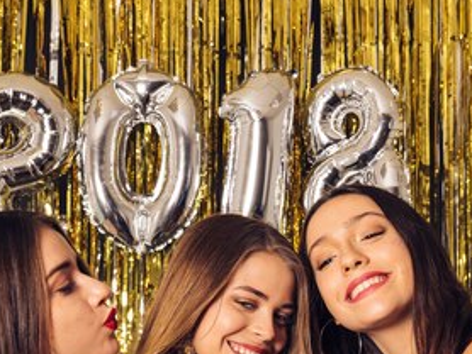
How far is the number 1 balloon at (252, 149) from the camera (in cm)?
275.8
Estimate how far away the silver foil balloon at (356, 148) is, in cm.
274.6
